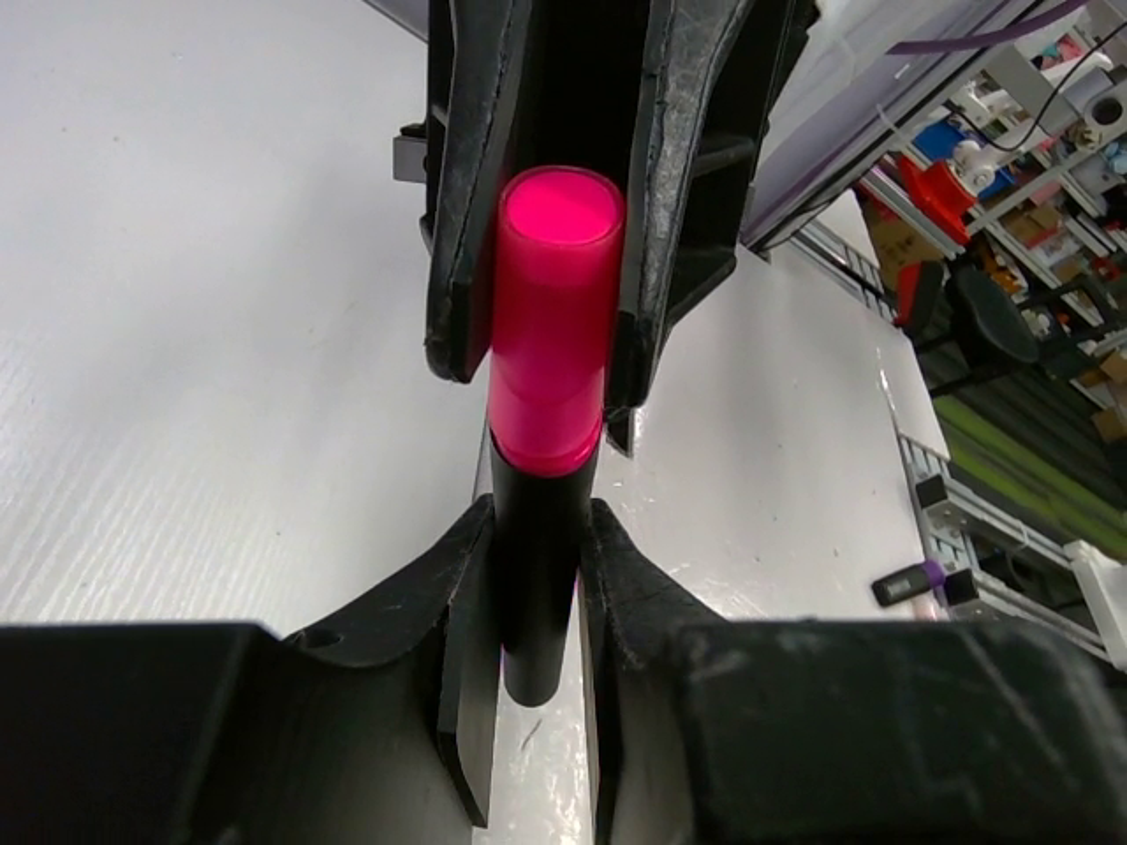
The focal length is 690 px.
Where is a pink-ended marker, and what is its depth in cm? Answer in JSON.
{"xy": [560, 215], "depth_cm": 7.9}
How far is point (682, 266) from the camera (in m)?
0.128
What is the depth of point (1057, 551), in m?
0.725
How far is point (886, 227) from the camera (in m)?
1.179
